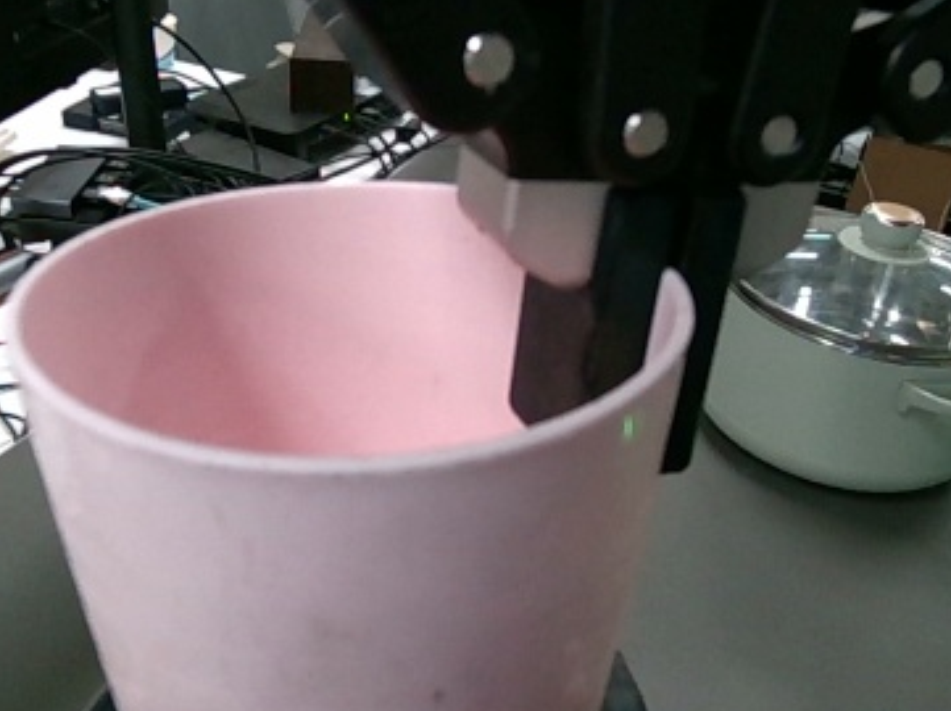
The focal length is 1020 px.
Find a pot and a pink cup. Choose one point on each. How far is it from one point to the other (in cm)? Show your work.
Pot: at (865, 372), depth ≈ 71.5 cm
Pink cup: at (356, 580), depth ≈ 8.3 cm
Difference across the image ≈ 30.3 cm
Depth difference = 71.5 - 8.3 = 63.2 cm
Total distance = sqrt(difference across the image^2 + depth difference^2) = sqrt(30.3^2 + 63.2^2) = 70.1 cm
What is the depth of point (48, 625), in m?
0.64
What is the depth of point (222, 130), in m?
1.25
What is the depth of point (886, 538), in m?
0.75
